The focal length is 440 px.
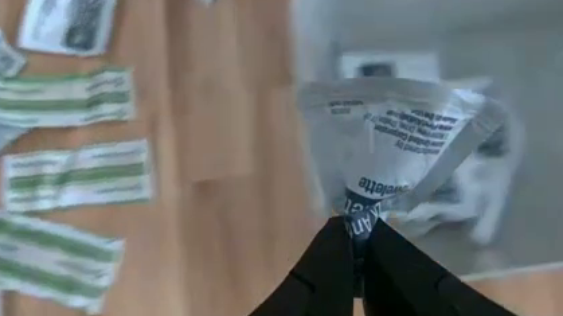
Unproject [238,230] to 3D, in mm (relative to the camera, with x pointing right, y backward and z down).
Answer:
(-23, -241, 40)

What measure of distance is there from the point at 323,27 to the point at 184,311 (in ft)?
0.534

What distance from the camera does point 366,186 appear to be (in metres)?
0.098

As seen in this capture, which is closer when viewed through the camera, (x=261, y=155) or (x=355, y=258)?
(x=355, y=258)

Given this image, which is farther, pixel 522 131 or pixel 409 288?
pixel 522 131

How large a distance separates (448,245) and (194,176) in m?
0.141

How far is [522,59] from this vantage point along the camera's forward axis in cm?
23.8

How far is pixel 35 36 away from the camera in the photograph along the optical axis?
274 millimetres

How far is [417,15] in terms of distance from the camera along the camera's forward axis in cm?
23.5

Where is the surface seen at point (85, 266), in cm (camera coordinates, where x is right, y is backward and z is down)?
(-10.5, -24.4, 5.9)

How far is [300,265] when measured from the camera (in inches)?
3.05

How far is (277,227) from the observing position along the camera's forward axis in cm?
23.9

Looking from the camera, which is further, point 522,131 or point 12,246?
point 12,246

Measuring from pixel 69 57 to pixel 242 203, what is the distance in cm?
13.8

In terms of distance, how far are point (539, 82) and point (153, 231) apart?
23.1 cm

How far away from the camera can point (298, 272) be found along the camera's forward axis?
75 mm

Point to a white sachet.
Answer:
(398, 137)

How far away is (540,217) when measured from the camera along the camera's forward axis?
218 millimetres
